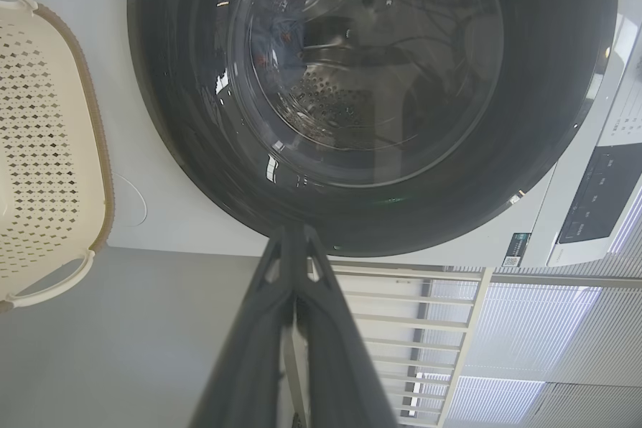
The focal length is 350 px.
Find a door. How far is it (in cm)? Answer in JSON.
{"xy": [189, 101], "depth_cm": 40.2}
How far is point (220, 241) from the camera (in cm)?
56.0
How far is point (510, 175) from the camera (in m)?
0.375
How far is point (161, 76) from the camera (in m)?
0.389
